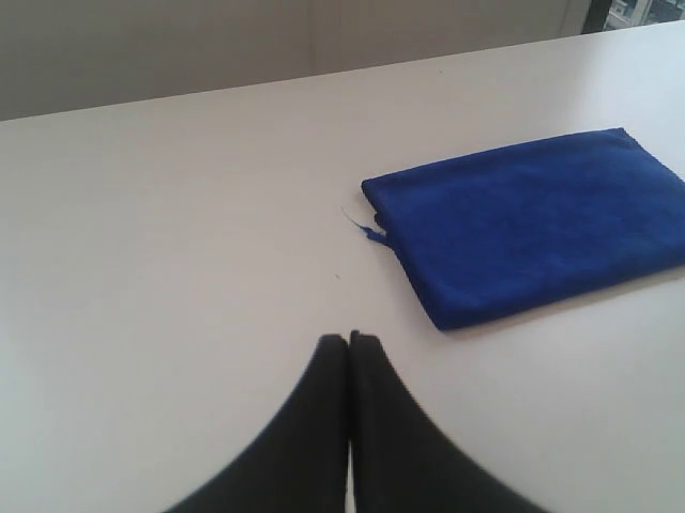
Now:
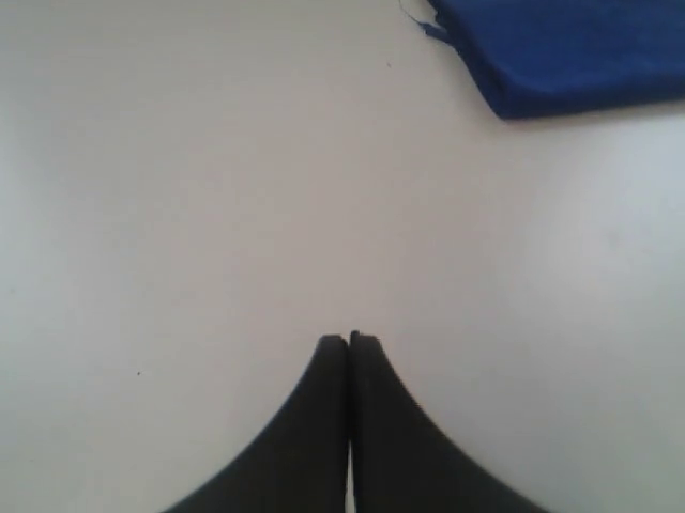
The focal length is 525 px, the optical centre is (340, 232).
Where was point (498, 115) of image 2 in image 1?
[436, 326]
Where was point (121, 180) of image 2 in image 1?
[105, 447]
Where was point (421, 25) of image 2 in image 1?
[362, 228]
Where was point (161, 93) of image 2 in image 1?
[134, 334]
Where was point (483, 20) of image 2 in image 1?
[414, 225]
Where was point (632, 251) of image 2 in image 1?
[561, 470]
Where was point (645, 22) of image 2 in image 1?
[552, 213]
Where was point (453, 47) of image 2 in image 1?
[392, 250]
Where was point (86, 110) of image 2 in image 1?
[66, 365]
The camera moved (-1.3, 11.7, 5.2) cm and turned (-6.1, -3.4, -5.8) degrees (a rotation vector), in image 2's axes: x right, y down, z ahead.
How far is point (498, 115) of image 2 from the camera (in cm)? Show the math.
Match in image 1: (436, 326)
Lens distortion: small
Without the rotation = (436, 326) rotated by (6.1, 3.4, 5.8) degrees = (460, 281)
Parallax in y = 281 - 115 = 166 px
Pixels from centre = 281 - 232 = 49 px
Depth = (focal length * move down - pixels from centre * move ahead) / parallax = (525 * 11.7 - 49 * 5.2) / 166 = (6142.5 - 254.8) / 166 = 5887.7 / 166 = 35.5 cm
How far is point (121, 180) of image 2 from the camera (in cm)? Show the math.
Match in image 1: (105, 447)
Lens distortion: small
Without the rotation = (105, 447) rotated by (6.1, 3.4, 5.8) degrees = (132, 358)
Parallax in y = 358 - 180 = 178 px
Pixels from centre = 358 - 232 = 126 px
Depth = (focal length * move down - pixels from centre * move ahead) / parallax = (525 * 11.7 - 126 * 5.2) / 178 = (6142.5 - 655.2) / 178 = 5487.3 / 178 = 30.8 cm
